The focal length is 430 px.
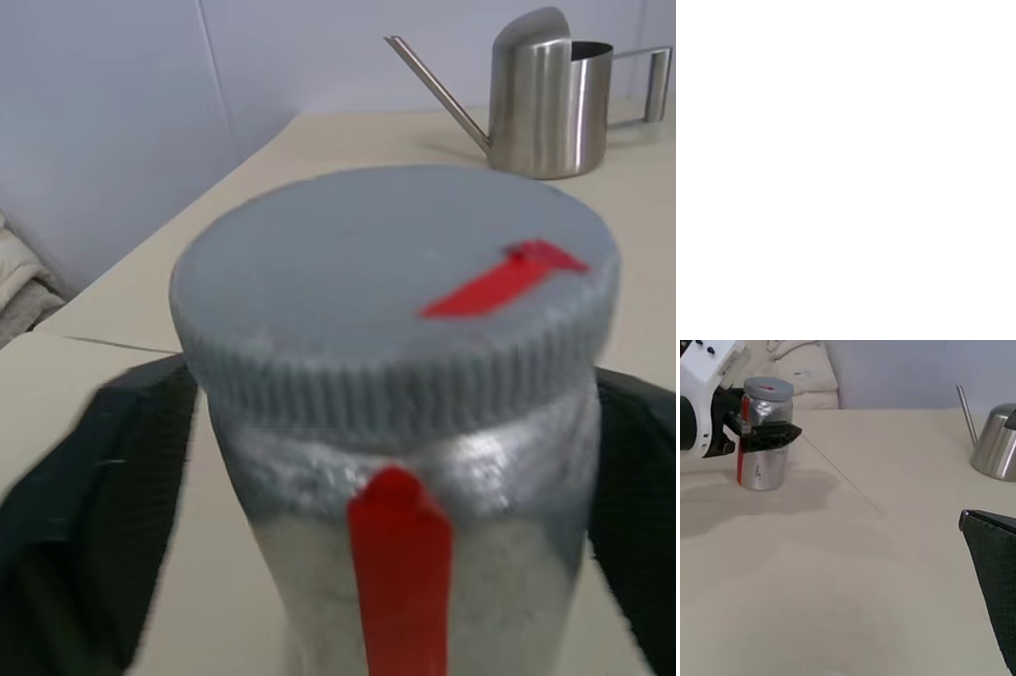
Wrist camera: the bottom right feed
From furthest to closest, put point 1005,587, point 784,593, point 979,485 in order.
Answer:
point 979,485
point 784,593
point 1005,587

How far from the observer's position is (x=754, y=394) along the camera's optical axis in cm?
38.8

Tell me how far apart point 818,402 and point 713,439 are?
810mm

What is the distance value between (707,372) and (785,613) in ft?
0.650

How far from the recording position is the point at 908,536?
0.423 metres

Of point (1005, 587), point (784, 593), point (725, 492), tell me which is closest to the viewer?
point (1005, 587)

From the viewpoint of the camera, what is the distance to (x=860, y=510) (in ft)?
1.475

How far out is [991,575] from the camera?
9.6cm

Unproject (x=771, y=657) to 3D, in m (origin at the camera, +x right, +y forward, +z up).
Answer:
(-0.047, 0.263, -0.093)

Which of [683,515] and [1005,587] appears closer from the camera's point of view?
[1005,587]

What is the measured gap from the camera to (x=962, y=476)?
0.582 meters

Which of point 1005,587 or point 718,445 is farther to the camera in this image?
point 718,445

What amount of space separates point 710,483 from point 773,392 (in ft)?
0.386

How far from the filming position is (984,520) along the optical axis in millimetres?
101

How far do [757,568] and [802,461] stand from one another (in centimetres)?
22.1

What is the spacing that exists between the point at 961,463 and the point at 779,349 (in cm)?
78.2

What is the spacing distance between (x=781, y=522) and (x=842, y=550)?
6.4 centimetres

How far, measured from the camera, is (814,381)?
1135 mm

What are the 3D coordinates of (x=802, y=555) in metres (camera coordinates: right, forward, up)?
(-0.039, 0.360, -0.040)

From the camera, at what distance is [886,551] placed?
1.286 feet

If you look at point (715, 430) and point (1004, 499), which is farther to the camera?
point (1004, 499)

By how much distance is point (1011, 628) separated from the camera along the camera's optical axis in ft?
0.287

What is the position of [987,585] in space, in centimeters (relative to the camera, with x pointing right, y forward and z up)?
(3.0, 9.8, -1.7)
